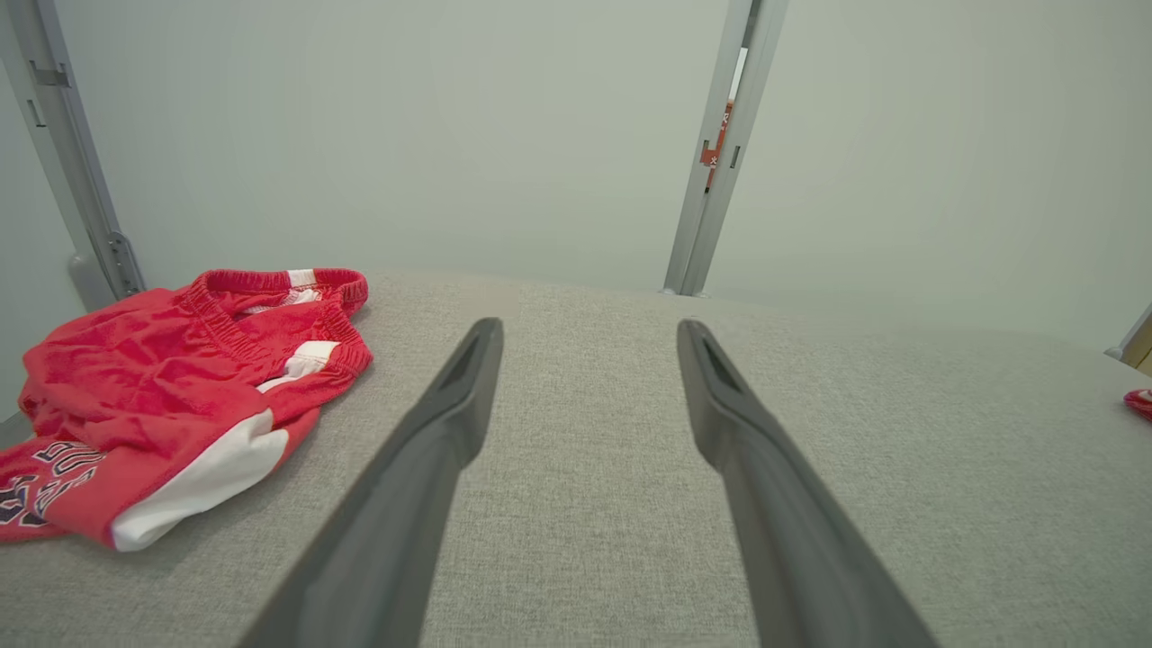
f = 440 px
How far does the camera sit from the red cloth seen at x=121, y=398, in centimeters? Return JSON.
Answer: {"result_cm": 23.6}
